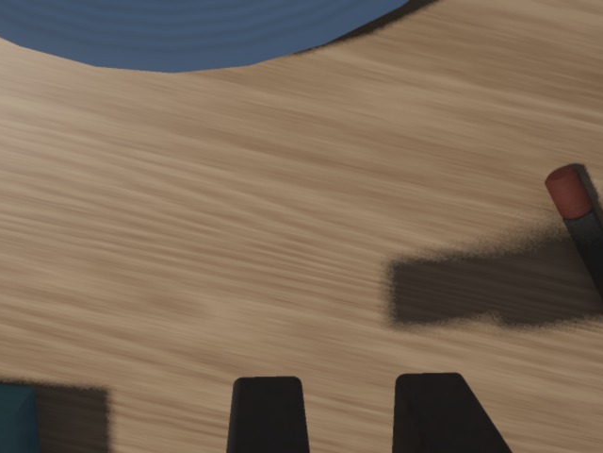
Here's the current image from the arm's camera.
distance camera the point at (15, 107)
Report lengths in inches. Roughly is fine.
I'd estimate 5 in.
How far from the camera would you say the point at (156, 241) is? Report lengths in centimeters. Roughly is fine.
Its depth is about 15 cm.
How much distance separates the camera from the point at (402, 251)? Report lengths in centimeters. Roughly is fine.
Looks like 15 cm.
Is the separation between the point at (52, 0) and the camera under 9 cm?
No.
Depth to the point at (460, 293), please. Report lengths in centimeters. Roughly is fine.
The depth is 15 cm.
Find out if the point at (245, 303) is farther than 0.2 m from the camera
No.
